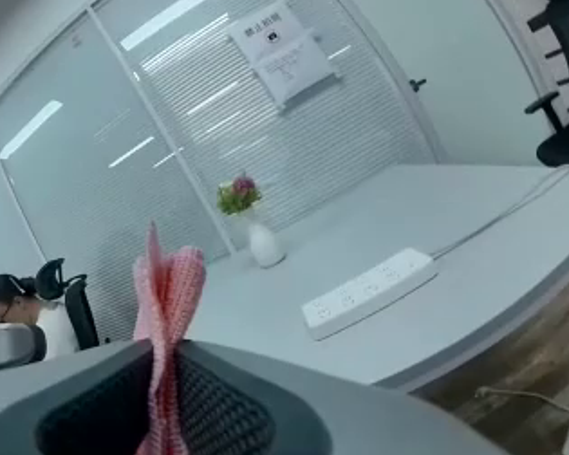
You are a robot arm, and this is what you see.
What depth would a depth sensor at the camera report for the power strip @ x=367, y=287? Reply in plain English.
=> Around 0.49 meters.
From the camera's point of view, is the cloth @ x=159, y=369 more than 0.2 meters away? Reply YES or NO.
=> NO
How long would a straight line from the cloth @ x=159, y=369 to the power strip @ x=367, y=287 be? Reply in plain English.
=> Somewhere around 0.45 meters.
